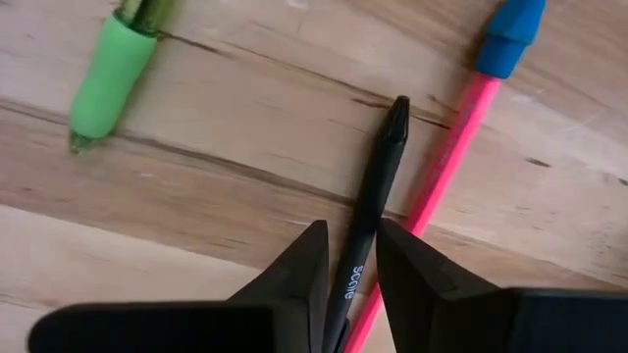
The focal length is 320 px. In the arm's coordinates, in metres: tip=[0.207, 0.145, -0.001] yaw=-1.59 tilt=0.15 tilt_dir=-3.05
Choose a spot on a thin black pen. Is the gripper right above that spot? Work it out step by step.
Thin black pen: pixel (372, 200)
Where the gripper would land: (348, 214)
Gap right in the image ~ 0.008 m
Gap up in the image ~ 0.008 m
Image right, in the arm's axes = (cos(yaw), sin(yaw)) = (cos(-1.59), sin(-1.59)) = (-0.019, -1.000)
Image up, in the arm's axes = (-sin(yaw), cos(yaw)) = (1.000, -0.019)
Move = gap right * image right + gap up * image up = 0.008 * (-0.019, -1.000) + 0.008 * (1.000, -0.019) = (0.008, -0.008) m
Goal = tip + move = (0.207, 0.145) + (0.008, -0.008) = (0.215, 0.137) m
Length of the move = sqrt(0.008**2 + (-0.008)**2) = 0.011 m
Lined up (within 0.02 m)? 0.011 < 0.02, so yes
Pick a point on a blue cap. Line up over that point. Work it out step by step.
Blue cap: pixel (504, 46)
Where the gripper would land: (348, 214)
Gap right in the image ~ 0.041 m
Gap up in the image ~ 0.059 m
Image right, in the arm's axes = (cos(yaw), sin(yaw)) = (cos(-1.59), sin(-1.59)) = (-0.019, -1.000)
Image up, in the arm's axes = (-sin(yaw), cos(yaw)) = (1.000, -0.019)
Move = gap right * image right + gap up * image up = 0.041 * (-0.019, -1.000) + 0.059 * (1.000, -0.019) = (0.058, -0.042) m
Goal = tip + move = (0.207, 0.145) + (0.058, -0.042) = (0.265, 0.103) m
Length of the move = sqrt(0.058**2 + (-0.042)**2) = 0.072 m
Already lined up (within 0.02 m)? 0.072 >= 0.02, so no
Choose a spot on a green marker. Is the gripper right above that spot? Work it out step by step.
Green marker: pixel (111, 73)
Where the gripper would land: (348, 214)
Gap right in the image ~ -0.066 m
Gap up in the image ~ 0.053 m
Image right, in the arm's axes = (cos(yaw), sin(yaw)) = (cos(-1.59), sin(-1.59)) = (-0.019, -1.000)
Image up, in the arm's axes = (-sin(yaw), cos(yaw)) = (1.000, -0.019)
Move = gap right * image right + gap up * image up = -0.066 * (-0.019, -1.000) + 0.053 * (1.000, -0.019) = (0.054, 0.065) m
Goal = tip + move = (0.207, 0.145) + (0.054, 0.065) = (0.261, 0.210) m
Length of the move = sqrt(0.054**2 + 0.065**2) = 0.085 m
Lined up (within 0.02 m)? 0.085 >= 0.02, so no
